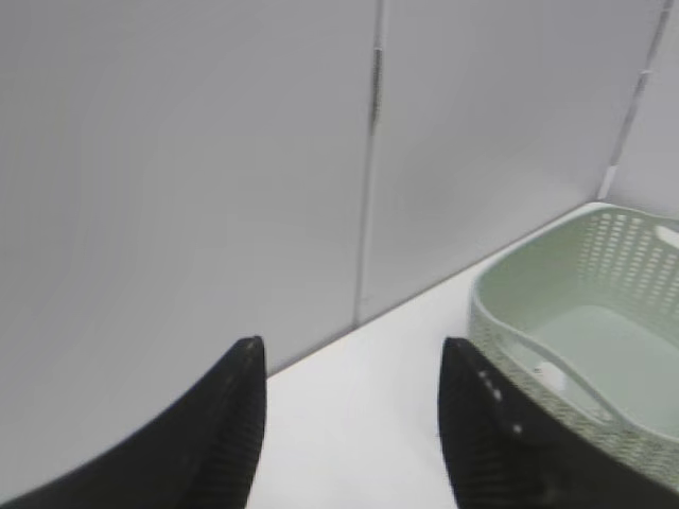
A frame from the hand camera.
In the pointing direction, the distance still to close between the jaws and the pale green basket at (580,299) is 29.7 centimeters.
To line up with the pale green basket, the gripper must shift right.
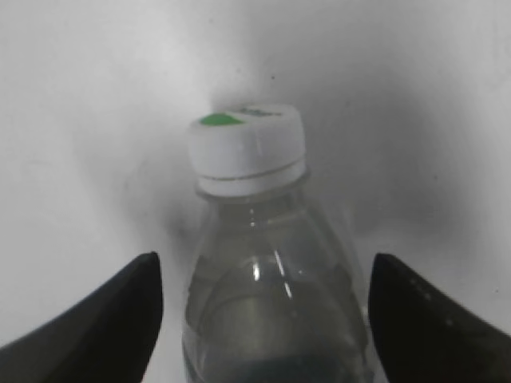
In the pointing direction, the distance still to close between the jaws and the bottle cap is 1.1 centimeters.
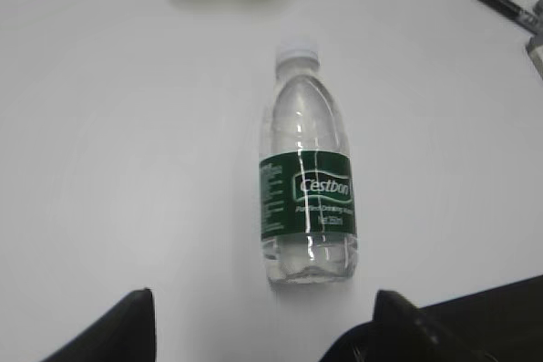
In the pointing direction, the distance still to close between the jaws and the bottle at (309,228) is 14.1 centimeters.
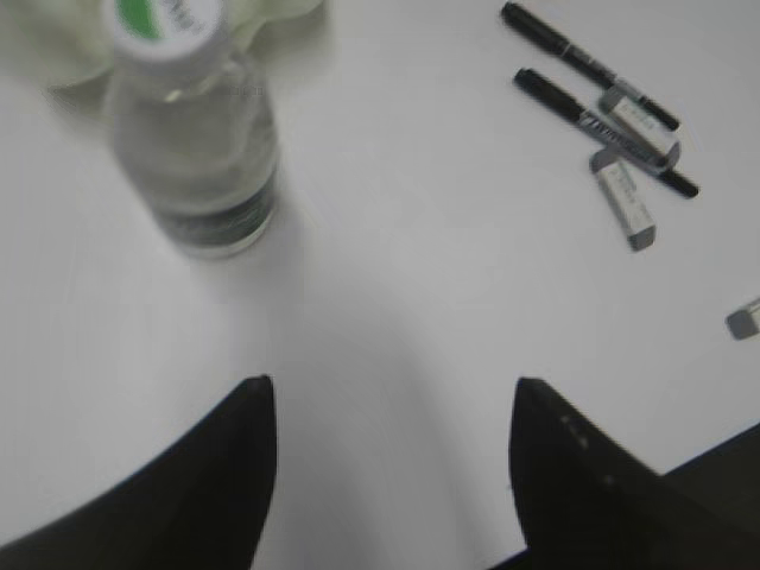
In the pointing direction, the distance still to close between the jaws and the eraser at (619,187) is 24.9 centimeters.
